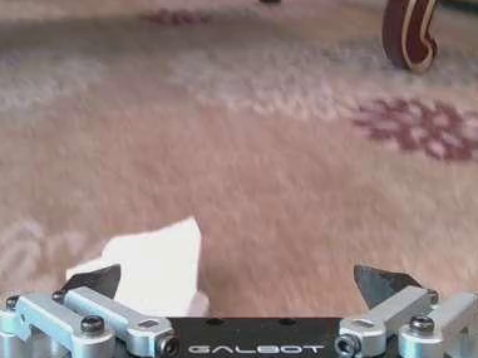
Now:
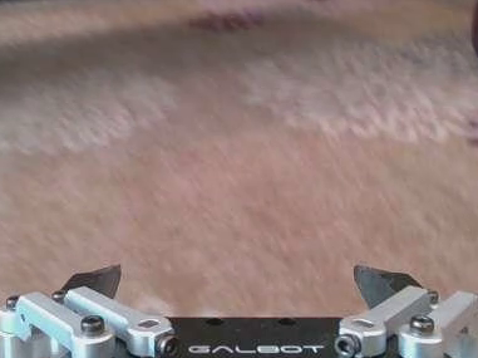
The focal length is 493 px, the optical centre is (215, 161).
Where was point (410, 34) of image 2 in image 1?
[339, 38]
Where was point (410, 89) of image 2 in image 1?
[319, 80]
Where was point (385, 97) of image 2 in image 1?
[294, 84]
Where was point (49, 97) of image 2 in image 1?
out of view
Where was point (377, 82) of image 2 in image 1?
[291, 73]
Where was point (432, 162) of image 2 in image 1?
[312, 136]
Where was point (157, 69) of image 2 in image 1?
[96, 52]
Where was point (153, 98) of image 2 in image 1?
[83, 74]
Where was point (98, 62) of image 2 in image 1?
[43, 42]
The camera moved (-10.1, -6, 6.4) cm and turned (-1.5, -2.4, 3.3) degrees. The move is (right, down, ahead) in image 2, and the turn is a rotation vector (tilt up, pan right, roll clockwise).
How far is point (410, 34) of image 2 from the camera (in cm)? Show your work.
Match in image 1: (339, 38)
Lens distortion: small
Without the rotation = (339, 38) rotated by (1.5, 2.4, -3.3) degrees = (354, 15)
Shift in x = 354 - 410 = -56 px
Pixels from centre = 354 - 215 = 139 px
Depth = (focal length * move right - pixels from centre * move ahead) / shift = (493 * (-10.1) - 139 * 6.4) / (-56) = (-4979.3 - 889.6) / (-56) = -5868.9 / (-56) = 104.8 cm
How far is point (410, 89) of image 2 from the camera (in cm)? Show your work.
Match in image 1: (319, 80)
Lens distortion: small
Without the rotation = (319, 80) rotated by (1.5, 2.4, -3.3) degrees = (336, 59)
Shift in x = 336 - 410 = -74 px
Pixels from centre = 336 - 215 = 121 px
Depth = (focal length * move right - pixels from centre * move ahead) / shift = (493 * (-10.1) - 121 * 6.4) / (-74) = (-4979.3 - 774.4) / (-74) = -5753.7 / (-74) = 77.8 cm
